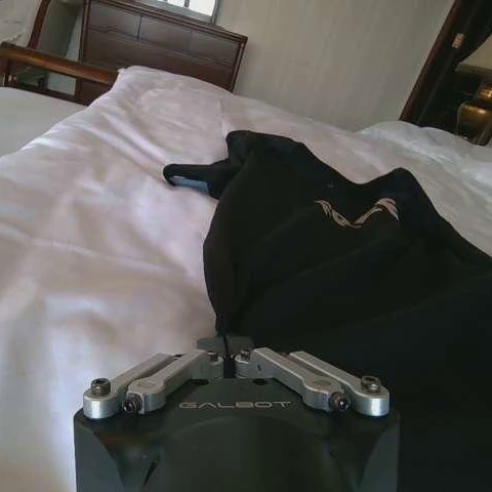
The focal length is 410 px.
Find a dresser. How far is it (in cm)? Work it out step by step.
Pixel: (127, 33)
Opposite edges: (84, 28), (241, 56)
Apparent size = √((241 − 84)² + (56 − 28)²) = 159 px
Real size ≈ 111.6 cm
Depth = focal length × real size / apparent size = 410 × 111.6 / 159 = 287.8 cm
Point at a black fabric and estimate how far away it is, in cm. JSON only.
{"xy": [275, 256], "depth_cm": 33.8}
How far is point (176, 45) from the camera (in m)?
2.837
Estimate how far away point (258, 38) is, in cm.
326.3
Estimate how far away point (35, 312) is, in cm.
25.2
